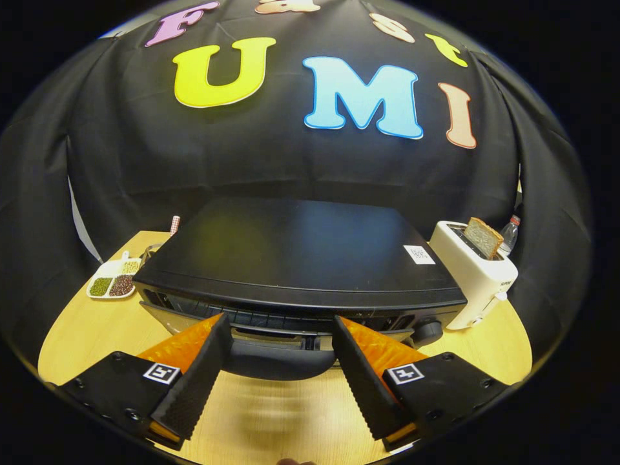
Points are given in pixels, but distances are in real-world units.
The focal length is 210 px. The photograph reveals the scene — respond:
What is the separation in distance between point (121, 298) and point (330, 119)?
702mm

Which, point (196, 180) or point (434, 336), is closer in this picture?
point (434, 336)

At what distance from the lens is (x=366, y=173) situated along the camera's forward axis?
0.56 metres

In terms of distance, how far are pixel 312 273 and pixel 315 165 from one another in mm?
440

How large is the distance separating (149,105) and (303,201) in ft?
2.03

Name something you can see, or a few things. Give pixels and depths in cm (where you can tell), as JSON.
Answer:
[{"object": "bread slice", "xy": [483, 236]}, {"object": "black toaster oven", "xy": [296, 255], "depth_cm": 19.9}, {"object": "wooden table", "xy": [268, 420]}, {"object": "white toaster", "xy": [475, 274]}]

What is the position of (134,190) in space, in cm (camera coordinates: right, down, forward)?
(-57.5, -16.6, 49.2)

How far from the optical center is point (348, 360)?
9.8cm

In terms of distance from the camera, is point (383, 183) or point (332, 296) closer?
point (332, 296)

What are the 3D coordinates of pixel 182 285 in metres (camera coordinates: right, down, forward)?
(-0.105, 0.051, 0.144)

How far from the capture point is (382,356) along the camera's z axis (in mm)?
84

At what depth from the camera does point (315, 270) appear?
18.1 centimetres

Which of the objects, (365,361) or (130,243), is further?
(130,243)

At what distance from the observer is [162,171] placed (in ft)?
1.59

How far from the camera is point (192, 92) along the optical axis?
379 mm

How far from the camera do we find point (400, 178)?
57.1cm

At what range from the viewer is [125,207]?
512 mm

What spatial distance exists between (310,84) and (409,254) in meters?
0.53
